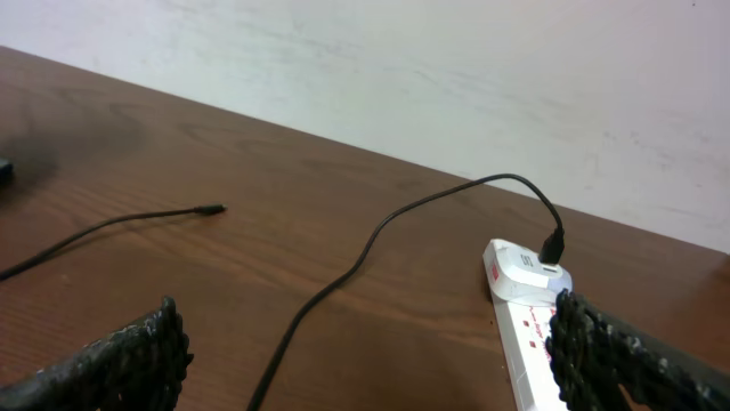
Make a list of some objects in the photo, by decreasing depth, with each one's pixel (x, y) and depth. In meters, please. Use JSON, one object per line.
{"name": "black cable", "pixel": [211, 209], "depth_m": 0.385}
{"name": "black plastic object", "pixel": [552, 249], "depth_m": 0.344}
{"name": "black cable", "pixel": [552, 248], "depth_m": 0.344}
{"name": "white power strip", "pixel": [524, 329], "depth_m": 0.317}

